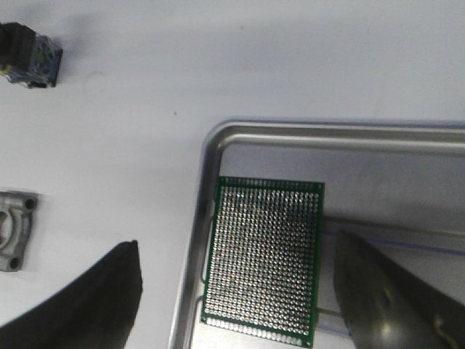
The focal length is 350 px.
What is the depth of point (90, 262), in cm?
22.5
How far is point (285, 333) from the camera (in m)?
0.170
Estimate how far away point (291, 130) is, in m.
0.188
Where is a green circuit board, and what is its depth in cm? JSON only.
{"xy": [264, 254], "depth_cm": 18.2}
